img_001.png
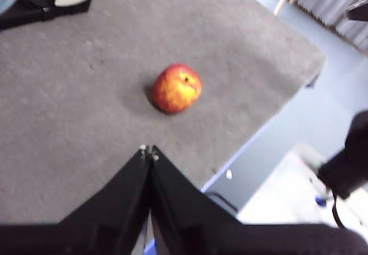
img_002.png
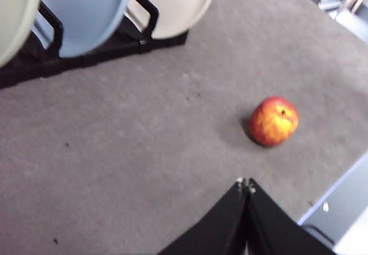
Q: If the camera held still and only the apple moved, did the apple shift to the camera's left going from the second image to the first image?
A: yes
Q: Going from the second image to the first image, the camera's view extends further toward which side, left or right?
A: right
